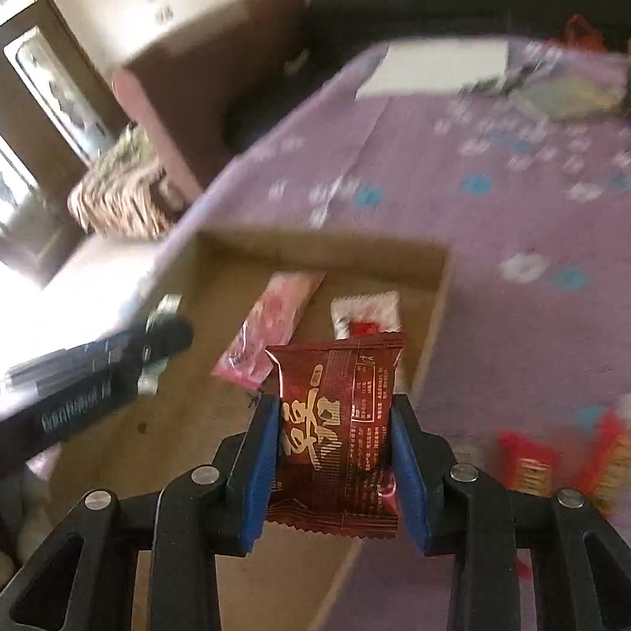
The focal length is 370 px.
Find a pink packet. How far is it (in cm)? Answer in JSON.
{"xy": [273, 320], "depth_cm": 22.4}
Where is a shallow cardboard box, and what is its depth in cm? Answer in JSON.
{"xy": [157, 439], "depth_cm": 22.0}
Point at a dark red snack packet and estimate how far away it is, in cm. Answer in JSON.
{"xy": [332, 476], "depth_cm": 10.0}
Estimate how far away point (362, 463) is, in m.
0.10
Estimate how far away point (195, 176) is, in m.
1.26
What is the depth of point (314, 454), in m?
0.10
